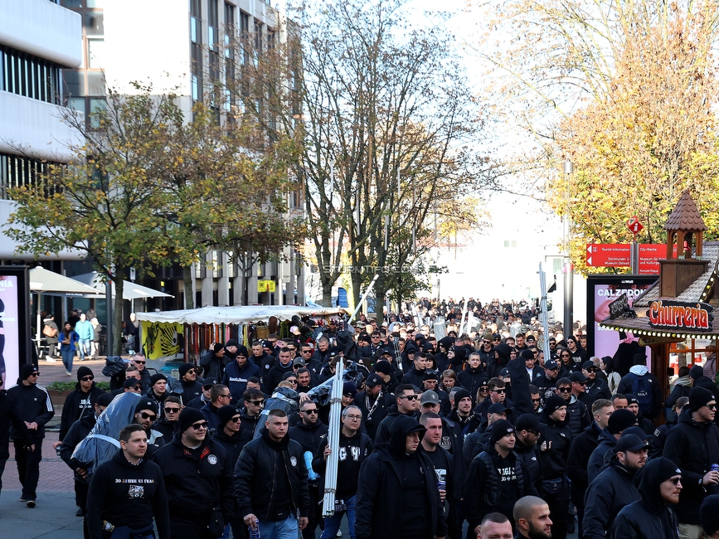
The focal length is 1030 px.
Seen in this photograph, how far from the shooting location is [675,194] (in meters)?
28.1

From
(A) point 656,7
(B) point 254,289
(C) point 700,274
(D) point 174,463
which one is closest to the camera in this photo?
(D) point 174,463

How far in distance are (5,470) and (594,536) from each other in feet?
36.6

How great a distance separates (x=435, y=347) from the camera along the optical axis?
70.6 ft

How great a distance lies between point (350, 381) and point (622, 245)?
13182 millimetres

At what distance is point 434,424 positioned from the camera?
8160 millimetres

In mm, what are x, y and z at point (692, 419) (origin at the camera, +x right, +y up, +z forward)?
(2874, -1290, 8871)

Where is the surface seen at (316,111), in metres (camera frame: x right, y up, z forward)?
(-1.54, 5.63, 36.79)

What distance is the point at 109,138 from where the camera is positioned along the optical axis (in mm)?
26889

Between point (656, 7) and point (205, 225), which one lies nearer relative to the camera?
point (205, 225)

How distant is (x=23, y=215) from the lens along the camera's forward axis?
24.6 metres

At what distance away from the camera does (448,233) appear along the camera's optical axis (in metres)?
52.6

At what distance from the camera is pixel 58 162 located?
37.0m

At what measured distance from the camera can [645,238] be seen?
2932 centimetres

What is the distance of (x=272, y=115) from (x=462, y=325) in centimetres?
1031

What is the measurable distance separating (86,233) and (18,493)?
35.9 ft

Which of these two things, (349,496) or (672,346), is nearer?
(349,496)

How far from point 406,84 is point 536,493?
2878 cm

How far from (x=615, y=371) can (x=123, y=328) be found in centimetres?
2496

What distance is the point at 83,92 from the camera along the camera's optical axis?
1962 inches

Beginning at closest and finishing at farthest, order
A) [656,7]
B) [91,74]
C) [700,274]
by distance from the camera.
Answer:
[700,274] → [656,7] → [91,74]

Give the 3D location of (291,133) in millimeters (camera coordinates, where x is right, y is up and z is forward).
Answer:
(-2410, 4836, 36580)

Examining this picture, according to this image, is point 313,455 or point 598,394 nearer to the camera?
point 313,455
